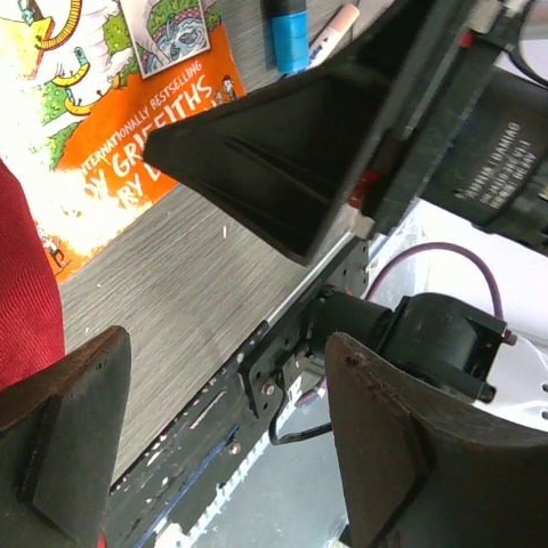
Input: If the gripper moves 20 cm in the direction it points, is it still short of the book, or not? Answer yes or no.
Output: no
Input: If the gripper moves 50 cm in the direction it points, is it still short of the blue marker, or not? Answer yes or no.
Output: no
